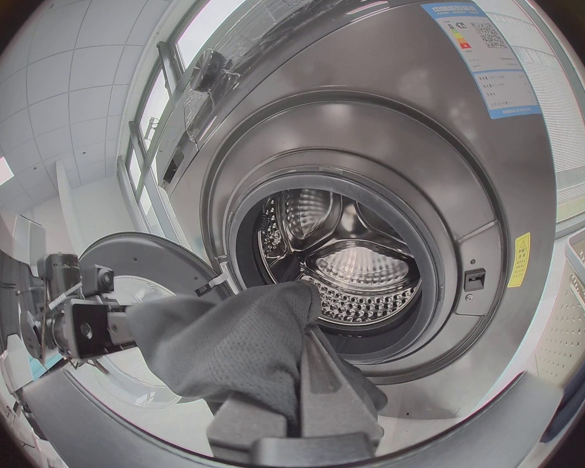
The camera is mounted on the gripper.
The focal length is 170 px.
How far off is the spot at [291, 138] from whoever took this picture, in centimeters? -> Around 15.7 cm
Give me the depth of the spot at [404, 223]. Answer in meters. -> Around 0.130 m
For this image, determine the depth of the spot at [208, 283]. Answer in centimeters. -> Around 30.0 cm
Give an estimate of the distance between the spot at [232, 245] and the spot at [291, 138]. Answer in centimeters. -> Around 19.3 cm
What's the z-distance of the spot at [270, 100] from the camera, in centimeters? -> Around 14.0 cm
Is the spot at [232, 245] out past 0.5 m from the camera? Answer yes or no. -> No
